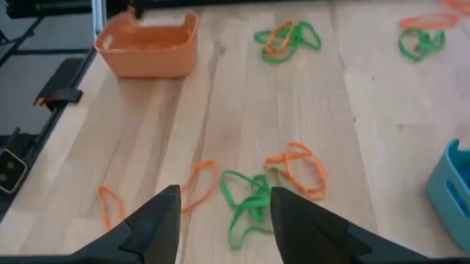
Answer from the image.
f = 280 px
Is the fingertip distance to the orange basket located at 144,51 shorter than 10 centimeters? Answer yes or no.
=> No
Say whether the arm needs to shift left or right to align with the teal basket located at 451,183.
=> right
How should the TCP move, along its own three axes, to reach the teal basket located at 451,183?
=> Right 21.3 centimeters, down 5.8 centimeters, forward 12.6 centimeters
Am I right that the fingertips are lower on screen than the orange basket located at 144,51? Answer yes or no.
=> Yes
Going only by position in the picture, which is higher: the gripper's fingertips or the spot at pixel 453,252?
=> The gripper's fingertips
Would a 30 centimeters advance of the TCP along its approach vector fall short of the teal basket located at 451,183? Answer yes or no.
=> No
